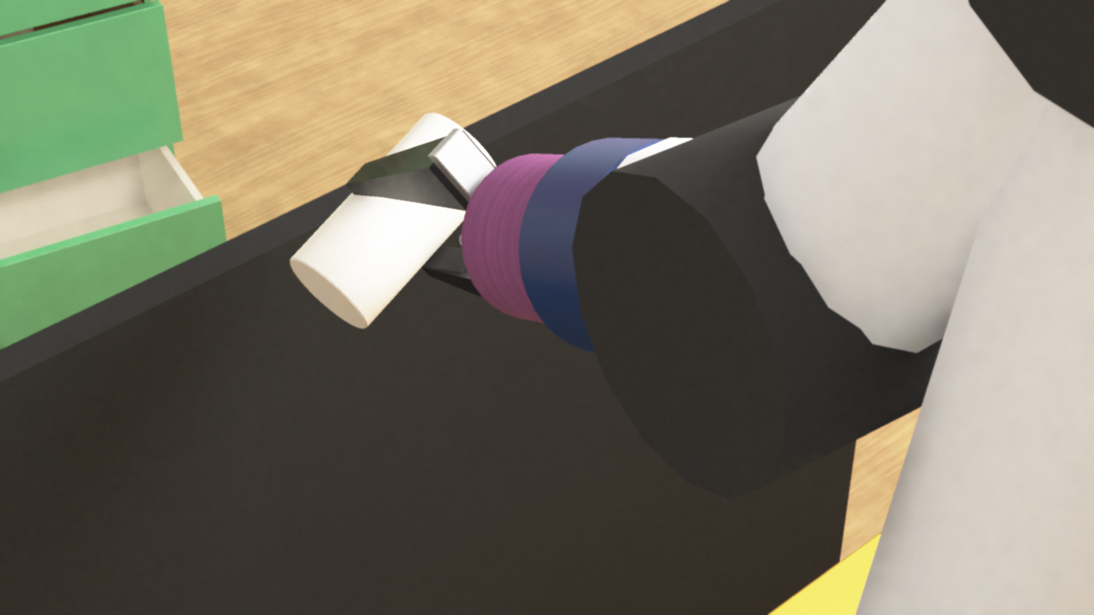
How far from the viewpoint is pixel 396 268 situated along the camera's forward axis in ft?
2.450

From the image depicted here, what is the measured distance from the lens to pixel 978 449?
17.02 inches

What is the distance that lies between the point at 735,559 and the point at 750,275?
94.9cm

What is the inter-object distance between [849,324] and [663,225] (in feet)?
0.177

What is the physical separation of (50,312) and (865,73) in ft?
4.863

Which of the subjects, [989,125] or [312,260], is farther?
[312,260]

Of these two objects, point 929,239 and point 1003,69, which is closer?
point 1003,69

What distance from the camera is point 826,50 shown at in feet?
3.753

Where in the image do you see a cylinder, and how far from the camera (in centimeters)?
(375, 243), 74.1 centimeters

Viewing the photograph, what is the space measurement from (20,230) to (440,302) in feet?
3.765

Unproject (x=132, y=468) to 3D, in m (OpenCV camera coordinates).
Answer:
(-0.201, 0.078, 0.911)

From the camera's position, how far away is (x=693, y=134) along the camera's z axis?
1.092 m

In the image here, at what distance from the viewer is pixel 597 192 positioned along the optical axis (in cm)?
50.6

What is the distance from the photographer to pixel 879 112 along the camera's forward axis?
0.419m

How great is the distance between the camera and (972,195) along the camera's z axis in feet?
1.341

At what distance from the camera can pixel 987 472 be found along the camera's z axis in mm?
432

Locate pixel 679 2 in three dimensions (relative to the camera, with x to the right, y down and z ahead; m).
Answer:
(0.196, -0.451, 2.777)

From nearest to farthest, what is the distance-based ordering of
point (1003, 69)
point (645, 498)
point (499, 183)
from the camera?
point (1003, 69) < point (499, 183) < point (645, 498)
